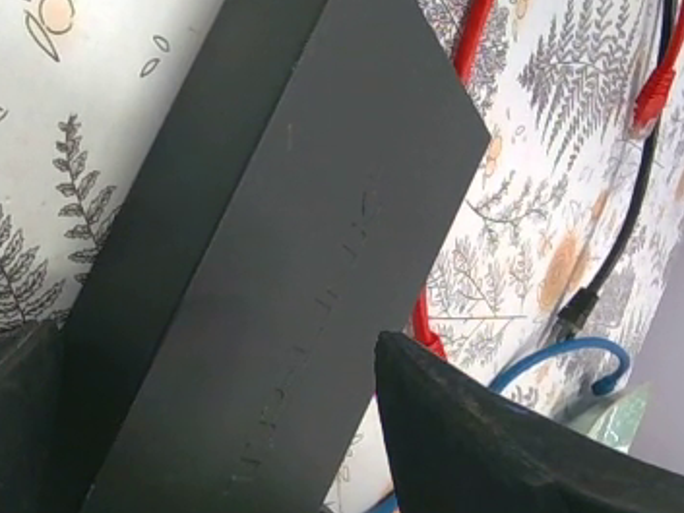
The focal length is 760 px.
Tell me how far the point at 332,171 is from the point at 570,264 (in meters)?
0.32

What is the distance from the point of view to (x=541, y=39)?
0.31 meters

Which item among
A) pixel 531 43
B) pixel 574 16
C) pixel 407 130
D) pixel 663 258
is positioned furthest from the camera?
pixel 663 258

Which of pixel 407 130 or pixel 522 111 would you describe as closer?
pixel 407 130

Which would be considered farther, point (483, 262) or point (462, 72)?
point (483, 262)

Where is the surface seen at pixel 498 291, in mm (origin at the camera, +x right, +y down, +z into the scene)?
(71, 16, 367)

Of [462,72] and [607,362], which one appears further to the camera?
[607,362]

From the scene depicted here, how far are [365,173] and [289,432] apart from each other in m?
0.07

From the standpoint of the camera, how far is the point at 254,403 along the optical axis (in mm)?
170

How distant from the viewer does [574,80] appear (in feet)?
1.17

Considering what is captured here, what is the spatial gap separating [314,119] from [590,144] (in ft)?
0.94

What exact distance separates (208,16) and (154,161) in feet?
0.11

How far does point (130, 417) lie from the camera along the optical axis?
0.14m

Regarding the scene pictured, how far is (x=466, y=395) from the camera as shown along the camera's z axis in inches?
4.31

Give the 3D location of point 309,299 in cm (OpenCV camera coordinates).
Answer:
(-0.8, 1.0, 17.6)

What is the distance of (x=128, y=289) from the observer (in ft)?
0.47

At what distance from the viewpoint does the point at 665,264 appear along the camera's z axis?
2.384ft

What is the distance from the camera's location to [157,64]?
0.15m

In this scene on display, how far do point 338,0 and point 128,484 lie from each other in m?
0.10

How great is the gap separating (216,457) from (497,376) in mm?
269

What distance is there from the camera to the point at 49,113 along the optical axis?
0.13 metres

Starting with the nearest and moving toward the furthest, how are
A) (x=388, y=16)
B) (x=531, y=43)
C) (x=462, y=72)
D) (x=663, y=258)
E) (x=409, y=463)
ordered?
(x=409, y=463) < (x=388, y=16) < (x=462, y=72) < (x=531, y=43) < (x=663, y=258)

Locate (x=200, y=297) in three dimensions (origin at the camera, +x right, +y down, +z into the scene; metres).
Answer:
(-0.027, 0.008, 0.143)
